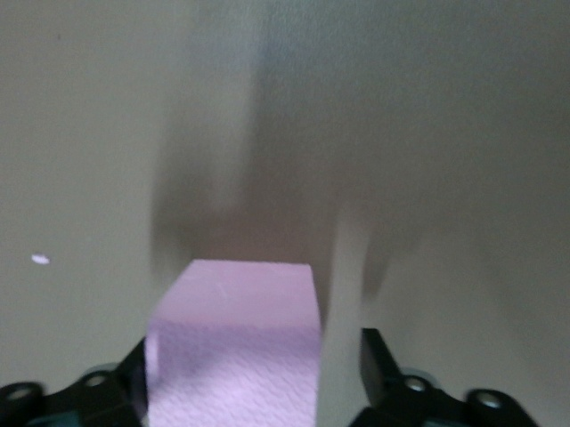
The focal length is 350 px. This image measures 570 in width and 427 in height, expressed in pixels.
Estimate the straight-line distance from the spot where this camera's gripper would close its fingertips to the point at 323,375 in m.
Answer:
0.046

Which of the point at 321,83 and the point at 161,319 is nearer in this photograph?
the point at 161,319

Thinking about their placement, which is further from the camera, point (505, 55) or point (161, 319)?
point (505, 55)

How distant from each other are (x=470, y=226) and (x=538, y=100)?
0.064m

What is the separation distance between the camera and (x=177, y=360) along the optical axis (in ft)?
0.387

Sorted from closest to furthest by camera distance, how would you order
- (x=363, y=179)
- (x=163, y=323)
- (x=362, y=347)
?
1. (x=163, y=323)
2. (x=362, y=347)
3. (x=363, y=179)

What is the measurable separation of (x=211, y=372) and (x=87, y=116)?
5.27 inches

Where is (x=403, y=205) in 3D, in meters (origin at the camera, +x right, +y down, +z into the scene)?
(0.057, -0.006, 0.169)

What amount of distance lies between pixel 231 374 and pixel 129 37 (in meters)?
0.154

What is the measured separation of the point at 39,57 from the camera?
16.2 centimetres

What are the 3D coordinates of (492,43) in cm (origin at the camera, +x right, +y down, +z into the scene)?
(9.2, -7.8, 15.4)

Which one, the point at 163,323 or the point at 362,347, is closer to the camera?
the point at 163,323

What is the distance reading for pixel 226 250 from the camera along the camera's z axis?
0.581 ft

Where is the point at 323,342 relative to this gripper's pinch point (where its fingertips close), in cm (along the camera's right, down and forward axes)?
(3.0, 0.5, 2.1)

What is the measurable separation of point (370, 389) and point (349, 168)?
0.096 m

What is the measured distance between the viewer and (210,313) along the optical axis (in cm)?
12.3

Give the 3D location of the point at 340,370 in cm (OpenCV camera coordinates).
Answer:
(2.9, 8.4, 18.8)

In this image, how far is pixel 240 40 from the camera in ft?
0.517

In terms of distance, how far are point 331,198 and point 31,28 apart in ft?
0.531

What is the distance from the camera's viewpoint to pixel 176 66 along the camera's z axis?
0.527 feet

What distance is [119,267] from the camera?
0.181 meters

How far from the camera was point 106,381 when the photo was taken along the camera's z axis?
0.351 feet

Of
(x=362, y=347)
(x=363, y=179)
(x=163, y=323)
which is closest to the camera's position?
(x=163, y=323)

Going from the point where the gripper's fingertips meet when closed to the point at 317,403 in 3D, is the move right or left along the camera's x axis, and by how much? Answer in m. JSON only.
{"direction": "right", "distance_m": 0.027}

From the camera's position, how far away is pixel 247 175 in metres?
0.169

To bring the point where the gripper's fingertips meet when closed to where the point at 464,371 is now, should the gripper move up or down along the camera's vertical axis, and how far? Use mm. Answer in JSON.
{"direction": "down", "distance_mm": 21}

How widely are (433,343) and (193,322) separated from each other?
0.432 ft
